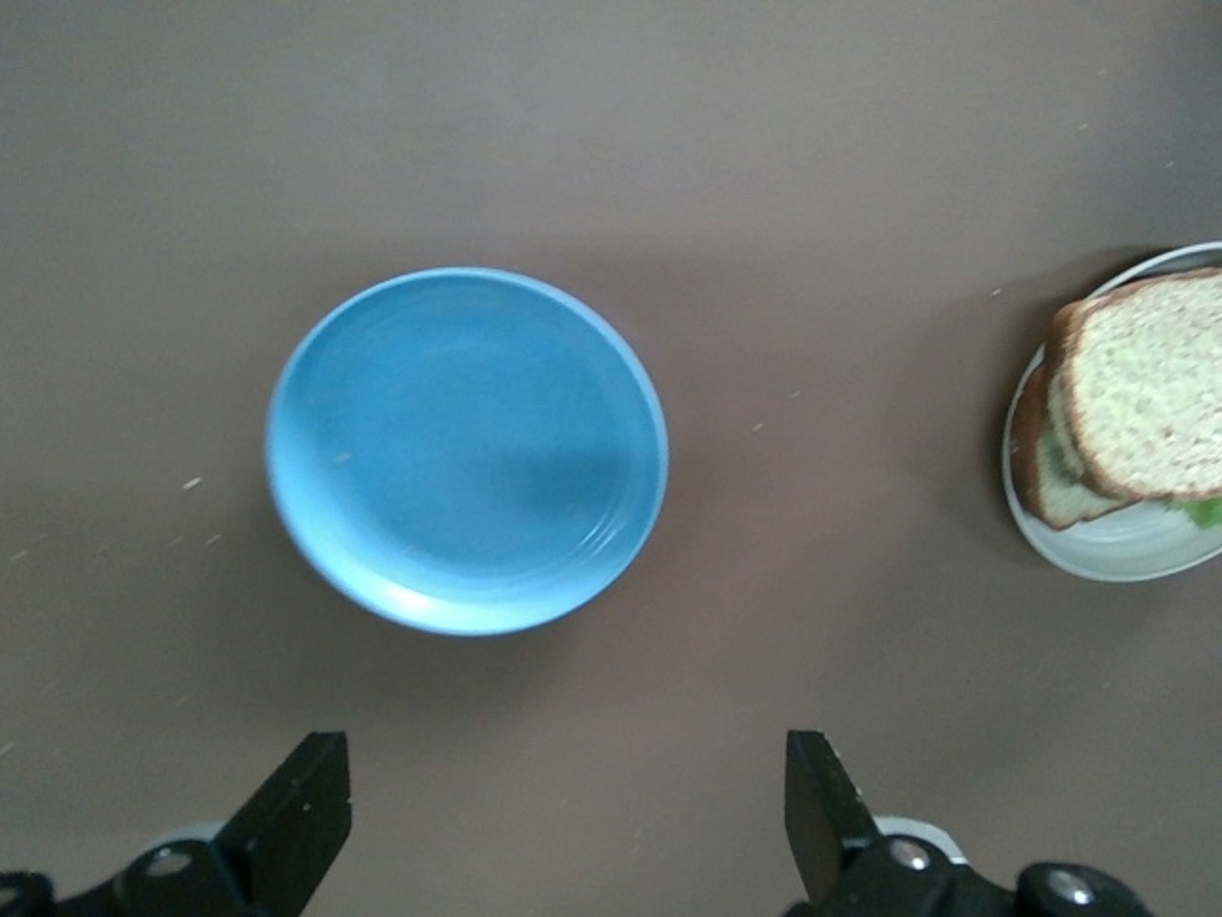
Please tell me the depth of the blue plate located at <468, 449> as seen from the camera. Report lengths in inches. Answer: Approx. 15.5 inches.
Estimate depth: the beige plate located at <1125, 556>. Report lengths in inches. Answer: Approx. 17.6 inches.
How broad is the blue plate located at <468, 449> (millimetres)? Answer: Approx. 199 millimetres.
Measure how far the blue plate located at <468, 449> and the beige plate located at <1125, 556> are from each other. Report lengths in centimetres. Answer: Approx. 39.7 centimetres.
